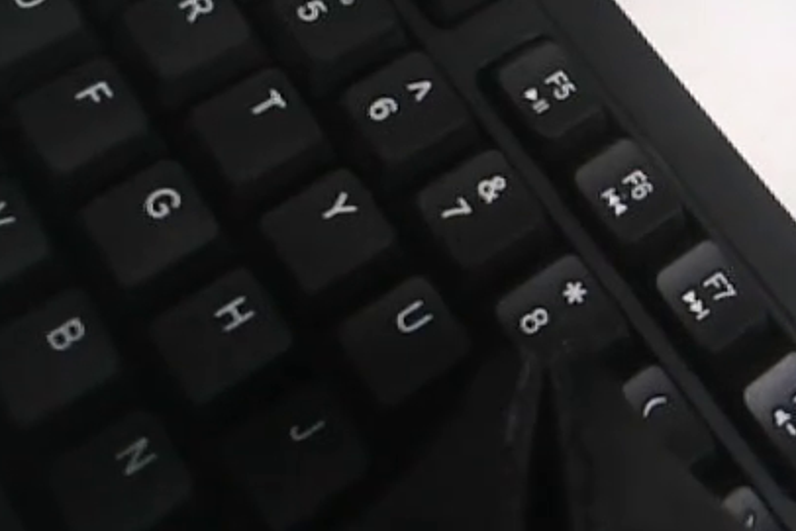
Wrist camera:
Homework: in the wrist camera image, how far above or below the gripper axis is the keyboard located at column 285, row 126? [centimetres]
up: 3.5 cm
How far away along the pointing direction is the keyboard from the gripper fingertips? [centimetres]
3.1 cm
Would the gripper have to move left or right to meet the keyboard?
left
